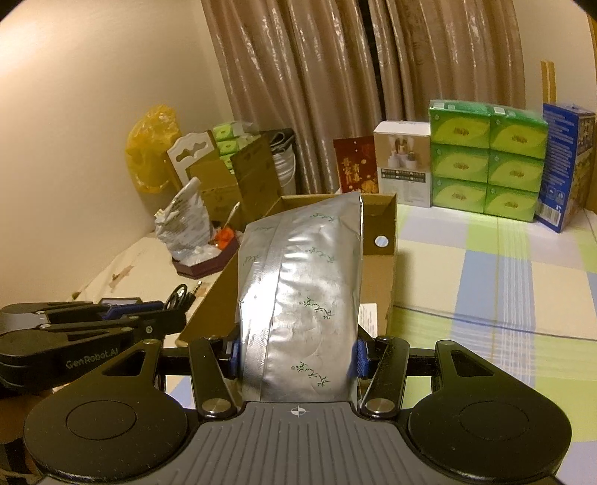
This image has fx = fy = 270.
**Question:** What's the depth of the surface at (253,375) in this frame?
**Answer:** 98 millimetres

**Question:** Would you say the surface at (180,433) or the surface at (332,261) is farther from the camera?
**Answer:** the surface at (332,261)

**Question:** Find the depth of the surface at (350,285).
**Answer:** 110 millimetres

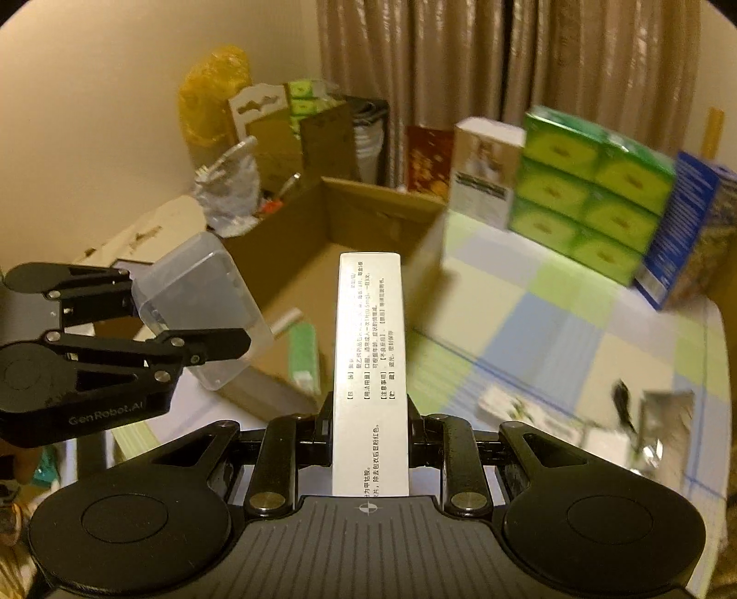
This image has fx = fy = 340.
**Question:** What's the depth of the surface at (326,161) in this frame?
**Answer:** 1285 millimetres

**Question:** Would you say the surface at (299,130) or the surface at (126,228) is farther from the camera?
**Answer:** the surface at (126,228)

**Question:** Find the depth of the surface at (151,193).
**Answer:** 1356 millimetres

